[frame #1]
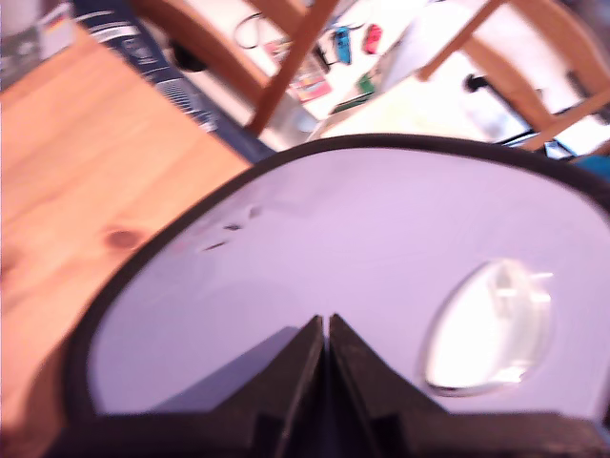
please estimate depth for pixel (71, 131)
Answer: 0.420 m
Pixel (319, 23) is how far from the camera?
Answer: 0.557 m
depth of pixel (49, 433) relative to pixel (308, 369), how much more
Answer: 0.234 m
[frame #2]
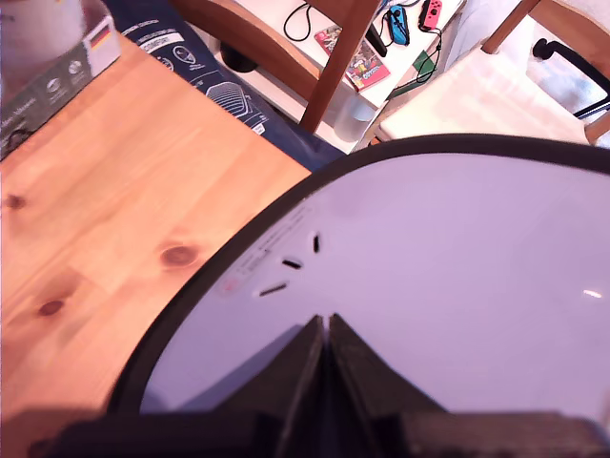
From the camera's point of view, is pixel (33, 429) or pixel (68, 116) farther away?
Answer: pixel (68, 116)
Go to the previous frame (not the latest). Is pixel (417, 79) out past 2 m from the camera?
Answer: no
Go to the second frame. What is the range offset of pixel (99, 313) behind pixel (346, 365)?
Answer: 0.254 m
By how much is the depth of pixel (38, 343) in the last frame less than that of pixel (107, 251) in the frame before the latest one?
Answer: 0.063 m
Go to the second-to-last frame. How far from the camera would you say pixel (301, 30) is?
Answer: 0.575 m
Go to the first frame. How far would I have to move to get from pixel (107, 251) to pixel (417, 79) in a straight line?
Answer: 0.859 m
